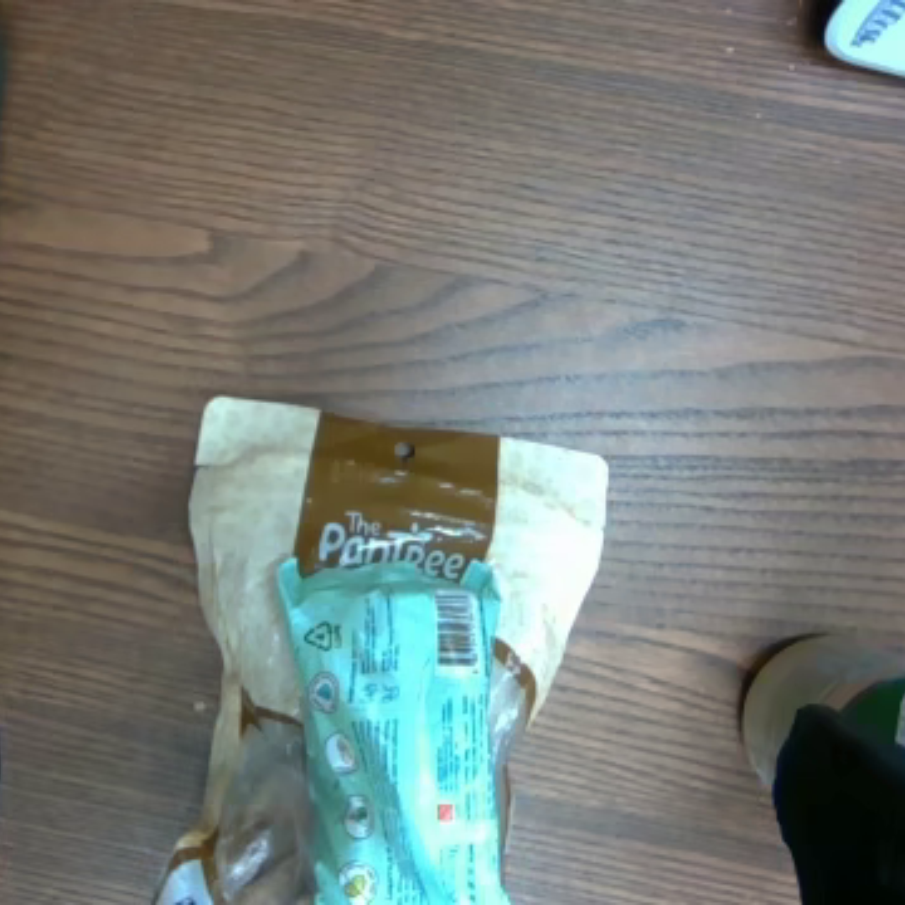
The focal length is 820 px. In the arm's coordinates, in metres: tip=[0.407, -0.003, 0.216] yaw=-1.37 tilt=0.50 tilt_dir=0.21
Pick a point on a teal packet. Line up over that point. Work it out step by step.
Teal packet: at (393, 629)
Spot straight below the gripper: (378, 575)
Gap right in the picture ≈ 0.005 m
Gap up in the picture ≈ -0.016 m
Picture right, in the arm's axes = (cos(yaw), sin(yaw)) = (cos(-1.37), sin(-1.37)) = (0.199, -0.980)
Picture up, in the arm's axes = (-sin(yaw), cos(yaw)) = (0.980, 0.199)
Move = gap right × picture right + gap up × picture up = 0.005 × (0.199, -0.980) + (-0.016) × (0.980, 0.199) = (-0.015, -0.008) m
Target = tip + move = (0.407, -0.003) + (-0.015, -0.008) = (0.392, -0.011) m
Length of the move = √((-0.015)² + (-0.008)²) = 0.017 m
Lined up before moving (within 0.02 m)? 0.017 < 0.02, so yes
